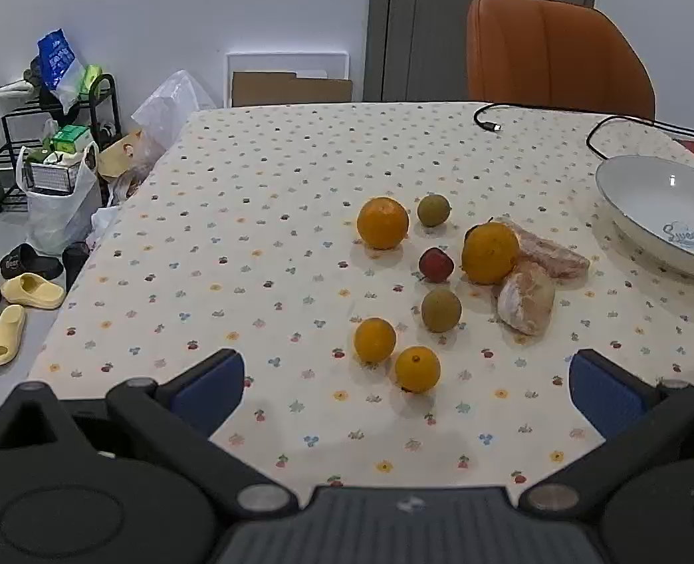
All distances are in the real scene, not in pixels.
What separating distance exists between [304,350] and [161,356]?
88 mm

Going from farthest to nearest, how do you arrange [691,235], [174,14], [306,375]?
1. [174,14]
2. [691,235]
3. [306,375]

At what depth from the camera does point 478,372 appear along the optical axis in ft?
0.917

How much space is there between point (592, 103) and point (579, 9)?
0.198 metres

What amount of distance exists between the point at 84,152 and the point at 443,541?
68.93 inches

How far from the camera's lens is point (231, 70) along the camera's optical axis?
66.11 inches

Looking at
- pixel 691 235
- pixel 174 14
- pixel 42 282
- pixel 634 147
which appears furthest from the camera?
pixel 174 14

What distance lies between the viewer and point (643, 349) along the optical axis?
28.2cm

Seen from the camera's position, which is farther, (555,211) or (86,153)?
(86,153)

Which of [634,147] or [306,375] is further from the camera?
[634,147]

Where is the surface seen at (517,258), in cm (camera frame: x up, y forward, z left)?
(1.5, 32.9, -11.8)

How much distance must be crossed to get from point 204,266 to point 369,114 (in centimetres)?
34.9

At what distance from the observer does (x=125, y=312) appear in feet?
1.024

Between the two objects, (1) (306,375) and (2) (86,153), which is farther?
(2) (86,153)

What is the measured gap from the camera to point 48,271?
147.9 centimetres

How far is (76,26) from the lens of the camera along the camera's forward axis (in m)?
1.539

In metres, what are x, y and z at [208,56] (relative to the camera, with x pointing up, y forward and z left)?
(0.826, 1.671, 0.542)

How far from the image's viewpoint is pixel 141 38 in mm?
1601

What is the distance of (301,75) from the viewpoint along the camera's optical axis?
171.0 cm

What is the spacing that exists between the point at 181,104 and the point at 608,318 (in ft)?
5.253

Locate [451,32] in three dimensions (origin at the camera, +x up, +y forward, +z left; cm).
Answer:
(92.4, 164.6, -37.4)

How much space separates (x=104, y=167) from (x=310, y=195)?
4.794 ft

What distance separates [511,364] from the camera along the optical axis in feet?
0.927
